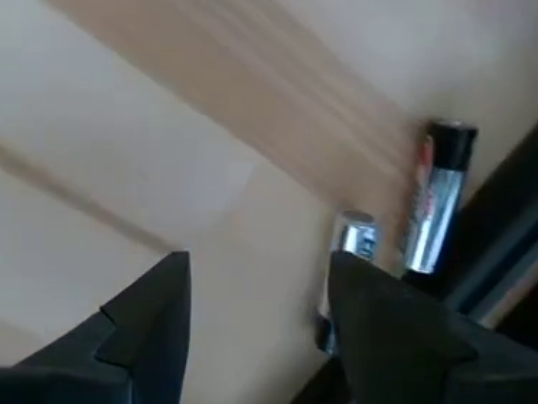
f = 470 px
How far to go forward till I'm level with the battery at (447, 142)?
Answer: Approx. 0.04 m.
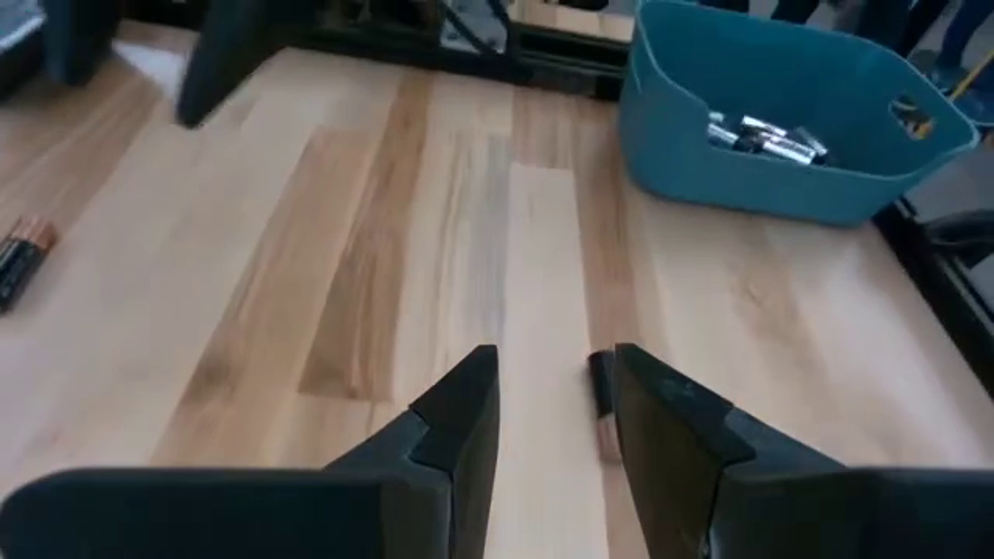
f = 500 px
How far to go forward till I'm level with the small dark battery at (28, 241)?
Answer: Approx. 0.13 m.
